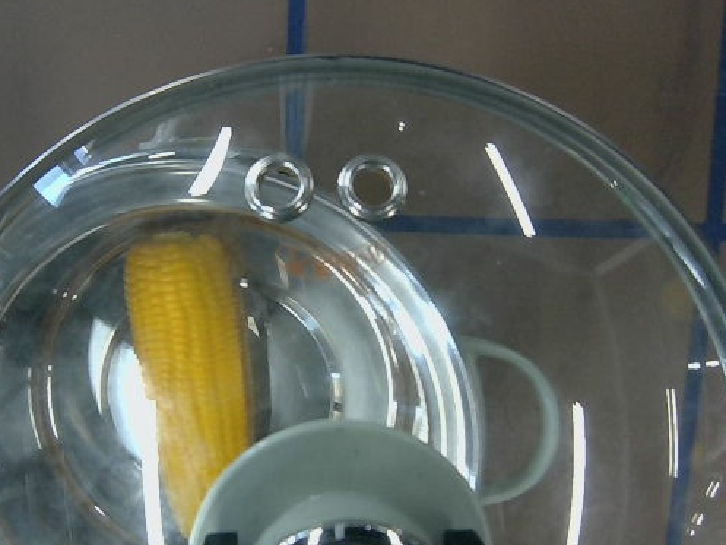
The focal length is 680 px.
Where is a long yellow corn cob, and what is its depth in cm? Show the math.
Position in the image: (184, 307)
Edge pixels: (148, 390), (247, 369)
Span in the image = √((247 - 148)² + (390 - 369)²) = 101 px
Actual span ≈ 4.1 cm
Depth = focal length × actual span / span in the image = 680 × 4.1 / 101 = 27.6 cm
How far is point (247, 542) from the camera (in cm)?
14.8
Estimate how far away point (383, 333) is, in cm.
28.8
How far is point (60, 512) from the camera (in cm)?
22.8
